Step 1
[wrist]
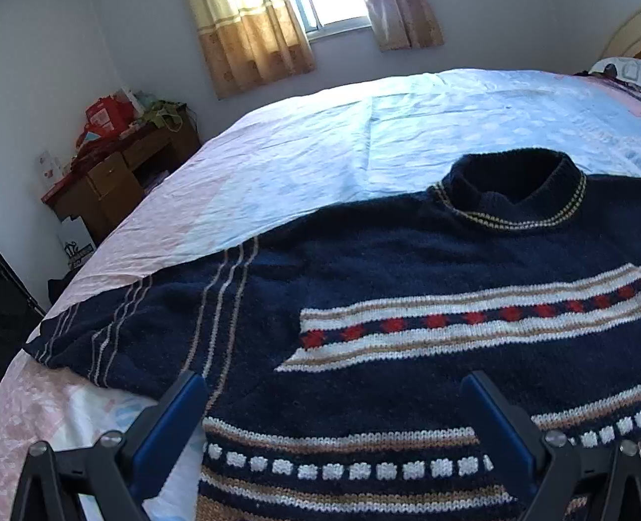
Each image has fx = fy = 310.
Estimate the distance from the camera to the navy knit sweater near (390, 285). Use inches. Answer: About 8.0 in from the camera.
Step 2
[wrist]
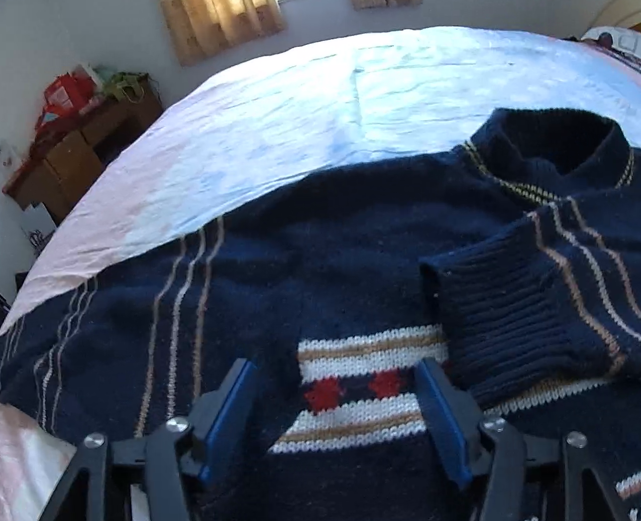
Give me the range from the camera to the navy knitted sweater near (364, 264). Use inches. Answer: 6.0 in or so.
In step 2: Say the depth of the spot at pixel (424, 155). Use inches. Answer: Around 7.6 in.
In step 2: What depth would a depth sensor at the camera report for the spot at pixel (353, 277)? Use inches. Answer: Maybe 5.8 in.
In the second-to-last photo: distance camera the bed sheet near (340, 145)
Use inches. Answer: 18.7 in or so.
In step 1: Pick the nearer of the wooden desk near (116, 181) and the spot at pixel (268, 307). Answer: The spot at pixel (268, 307), I think.
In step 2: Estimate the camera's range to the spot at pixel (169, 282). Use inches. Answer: 7.5 in, roughly.
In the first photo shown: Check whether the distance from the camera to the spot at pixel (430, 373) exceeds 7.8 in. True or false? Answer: false
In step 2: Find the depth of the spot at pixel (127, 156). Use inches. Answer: That's 20.8 in.
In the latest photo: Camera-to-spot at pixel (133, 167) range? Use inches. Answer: Somewhere near 17.1 in.
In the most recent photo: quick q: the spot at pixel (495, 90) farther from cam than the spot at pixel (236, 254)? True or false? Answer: true
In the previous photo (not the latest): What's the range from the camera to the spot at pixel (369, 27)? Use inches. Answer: Somewhere near 59.4 in.
